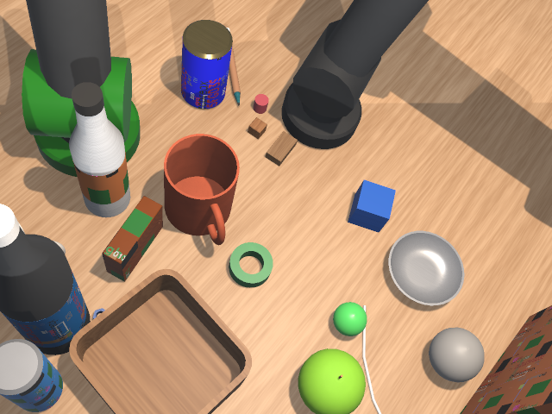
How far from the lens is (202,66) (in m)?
0.80

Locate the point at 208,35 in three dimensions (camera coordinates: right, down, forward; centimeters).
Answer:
(-8.9, -22.6, 80.0)

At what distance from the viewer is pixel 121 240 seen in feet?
2.35

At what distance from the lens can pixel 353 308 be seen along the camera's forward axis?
0.76 metres

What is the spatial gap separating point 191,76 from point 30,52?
20.6 centimetres

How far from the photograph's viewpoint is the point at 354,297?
80.5cm

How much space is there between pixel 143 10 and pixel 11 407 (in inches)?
23.89

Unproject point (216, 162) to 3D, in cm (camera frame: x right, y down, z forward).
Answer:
(-7.9, -5.8, 79.7)

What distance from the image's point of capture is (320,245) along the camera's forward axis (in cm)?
83.0

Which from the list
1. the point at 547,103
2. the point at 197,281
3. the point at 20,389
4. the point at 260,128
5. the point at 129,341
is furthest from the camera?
the point at 547,103

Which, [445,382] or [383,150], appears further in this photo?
[383,150]

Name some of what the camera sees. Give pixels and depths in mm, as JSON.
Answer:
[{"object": "mug", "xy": [201, 178], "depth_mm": 841}, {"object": "block", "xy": [281, 148], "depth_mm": 870}]

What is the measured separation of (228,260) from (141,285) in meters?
0.13

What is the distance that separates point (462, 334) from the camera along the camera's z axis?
2.434 feet

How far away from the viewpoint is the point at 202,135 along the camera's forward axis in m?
0.75

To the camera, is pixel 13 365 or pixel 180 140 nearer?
pixel 13 365

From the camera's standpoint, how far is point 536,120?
3.241 ft

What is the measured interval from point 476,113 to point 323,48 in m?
0.33
